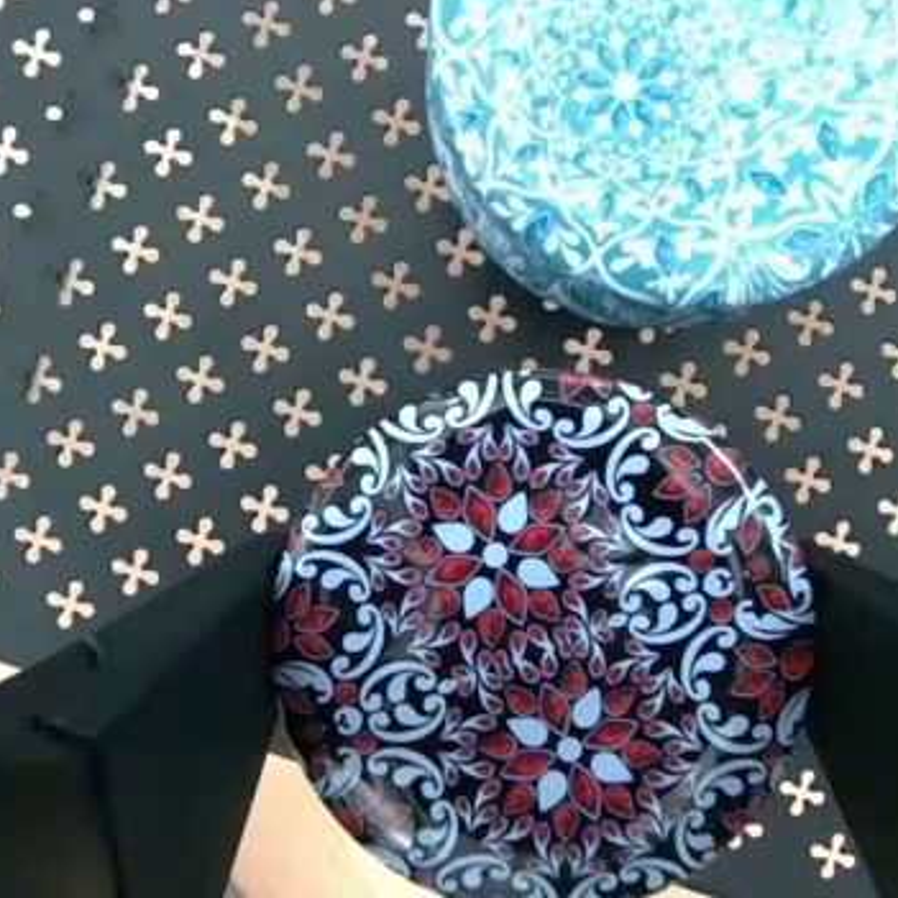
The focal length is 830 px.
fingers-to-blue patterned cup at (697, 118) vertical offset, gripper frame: Up by 0.06 m
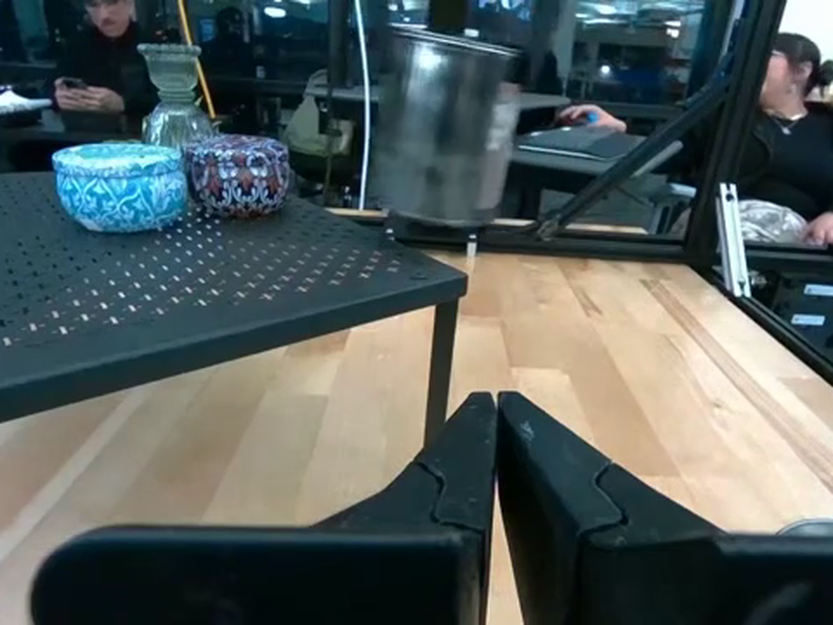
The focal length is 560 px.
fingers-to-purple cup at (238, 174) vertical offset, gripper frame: Up by 0.02 m
